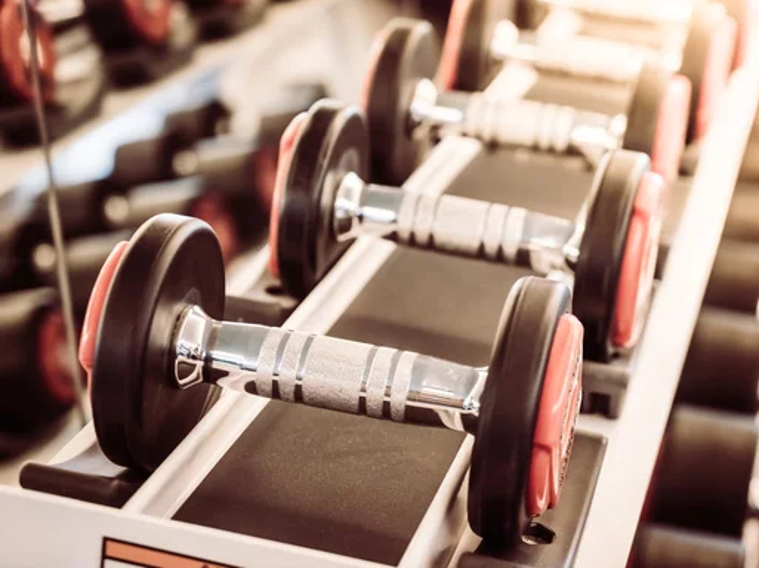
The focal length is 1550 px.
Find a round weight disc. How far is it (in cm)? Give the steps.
Location: (512, 410)
Endpoints: (488, 540), (536, 280)
Apparent size = √((536 - 488)² + (540 - 280)²) = 264 px
Real size ≈ 10.7 cm
Depth = focal length · real size / apparent size = 1550 · 10.7 / 264 = 62.8 cm
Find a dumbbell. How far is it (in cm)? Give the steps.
Location: (204, 352)
Endpoints: (85, 326), (573, 423)
Apparent size = √((573 - 85)² + (423 - 326)²) = 498 px
Real size ≈ 21.2 cm
Depth = focal length · real size / apparent size = 1550 · 21.2 / 498 = 66.0 cm
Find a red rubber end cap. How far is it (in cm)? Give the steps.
Location: (557, 417)
Endpoints: (537, 515), (573, 317)
Apparent size = √((573 - 537)² + (515 - 317)²) = 201 px
Real size ≈ 8.3 cm
Depth = focal length · real size / apparent size = 1550 · 8.3 / 201 = 64.0 cm
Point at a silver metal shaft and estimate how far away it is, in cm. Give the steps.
Location: (326, 372)
Endpoints: (175, 345), (480, 401)
Apparent size = √((480 - 175)² + (401 - 345)²) = 310 px
Real size ≈ 13.6 cm
Depth = focal length · real size / apparent size = 1550 · 13.6 / 310 = 68.0 cm
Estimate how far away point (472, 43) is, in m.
1.018
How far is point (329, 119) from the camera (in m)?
0.787
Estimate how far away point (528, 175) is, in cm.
97.4
